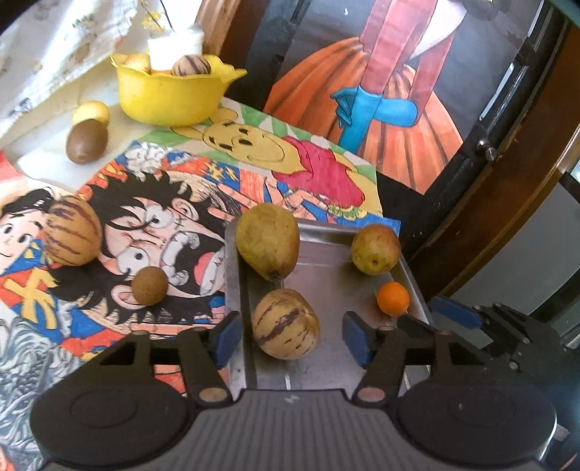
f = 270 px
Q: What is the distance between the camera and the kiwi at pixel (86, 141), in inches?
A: 8.6 in.
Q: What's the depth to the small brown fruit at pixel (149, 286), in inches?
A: 6.5 in.
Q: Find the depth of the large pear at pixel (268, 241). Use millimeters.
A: 208 mm.
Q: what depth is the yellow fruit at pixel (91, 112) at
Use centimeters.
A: 24.0 cm.
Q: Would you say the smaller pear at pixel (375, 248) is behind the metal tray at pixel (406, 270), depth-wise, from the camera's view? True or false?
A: False.
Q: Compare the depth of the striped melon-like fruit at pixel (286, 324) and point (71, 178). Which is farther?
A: Point (71, 178).
